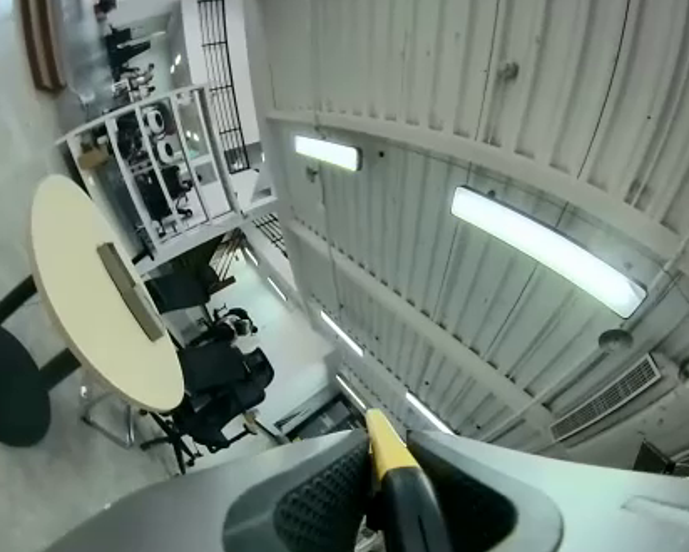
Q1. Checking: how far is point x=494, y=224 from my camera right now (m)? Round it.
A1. 1.31 meters

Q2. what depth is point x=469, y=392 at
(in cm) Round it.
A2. 270 centimeters

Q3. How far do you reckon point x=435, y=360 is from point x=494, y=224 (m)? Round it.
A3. 2.27 meters

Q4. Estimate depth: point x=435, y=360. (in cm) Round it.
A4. 304 centimeters

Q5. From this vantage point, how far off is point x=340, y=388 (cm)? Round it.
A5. 634 centimeters

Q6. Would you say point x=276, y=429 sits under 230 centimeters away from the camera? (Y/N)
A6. N

